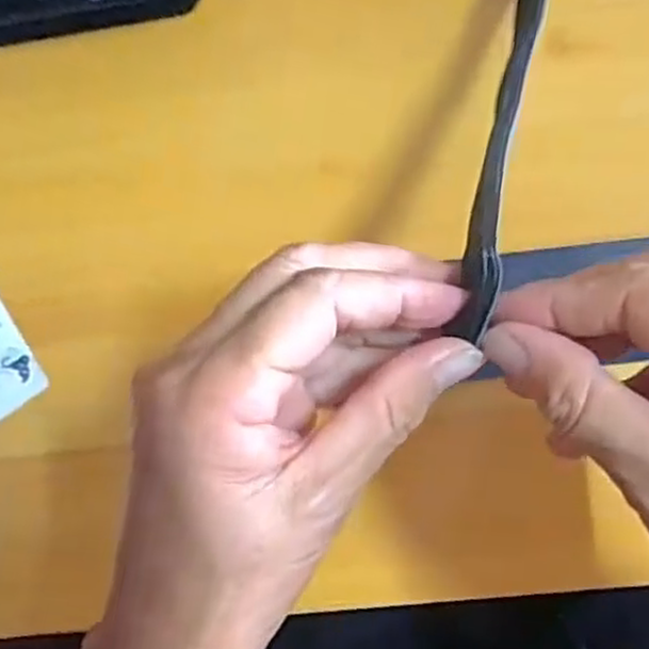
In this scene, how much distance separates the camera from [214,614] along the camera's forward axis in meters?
0.20

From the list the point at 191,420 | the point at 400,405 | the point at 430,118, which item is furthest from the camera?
the point at 430,118

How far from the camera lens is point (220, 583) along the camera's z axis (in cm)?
19.7

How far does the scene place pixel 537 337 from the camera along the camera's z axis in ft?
0.67

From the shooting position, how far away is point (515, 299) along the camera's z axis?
211 millimetres

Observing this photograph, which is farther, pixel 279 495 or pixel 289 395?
pixel 289 395

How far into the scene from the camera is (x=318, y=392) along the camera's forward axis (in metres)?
0.23

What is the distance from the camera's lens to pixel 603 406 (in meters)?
0.19

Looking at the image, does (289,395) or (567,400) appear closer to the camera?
(567,400)

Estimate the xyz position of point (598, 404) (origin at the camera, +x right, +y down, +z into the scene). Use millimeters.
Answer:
(68, 20, 192)

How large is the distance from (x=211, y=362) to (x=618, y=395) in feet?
0.33

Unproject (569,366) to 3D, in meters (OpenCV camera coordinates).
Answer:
(0.062, 0.011, 0.198)

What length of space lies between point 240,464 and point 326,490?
26mm

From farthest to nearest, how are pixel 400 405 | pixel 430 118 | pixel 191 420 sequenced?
pixel 430 118 → pixel 400 405 → pixel 191 420

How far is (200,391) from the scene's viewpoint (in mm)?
191

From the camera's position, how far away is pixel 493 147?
0.799 ft

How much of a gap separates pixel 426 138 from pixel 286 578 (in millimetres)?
196

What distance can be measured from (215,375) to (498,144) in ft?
0.38

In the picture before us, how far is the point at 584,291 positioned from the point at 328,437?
7.6 cm

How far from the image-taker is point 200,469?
192 millimetres

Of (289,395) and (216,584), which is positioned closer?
(216,584)

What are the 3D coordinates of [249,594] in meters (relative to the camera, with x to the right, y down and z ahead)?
(-0.019, 0.068, 0.203)

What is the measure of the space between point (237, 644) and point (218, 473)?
0.05 m
